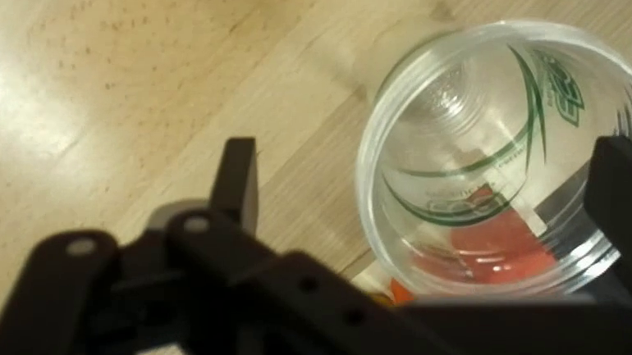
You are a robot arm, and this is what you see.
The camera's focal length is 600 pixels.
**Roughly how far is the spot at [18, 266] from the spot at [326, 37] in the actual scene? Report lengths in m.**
About 0.193 m.

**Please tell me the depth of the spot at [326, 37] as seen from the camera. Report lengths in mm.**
It's about 276 mm away.

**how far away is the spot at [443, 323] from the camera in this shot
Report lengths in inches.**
Looks like 3.5 in.

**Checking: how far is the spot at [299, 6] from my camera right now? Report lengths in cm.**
The spot at [299, 6] sits about 27.0 cm away.

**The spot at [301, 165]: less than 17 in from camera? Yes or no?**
yes

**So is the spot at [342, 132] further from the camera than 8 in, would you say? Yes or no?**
yes

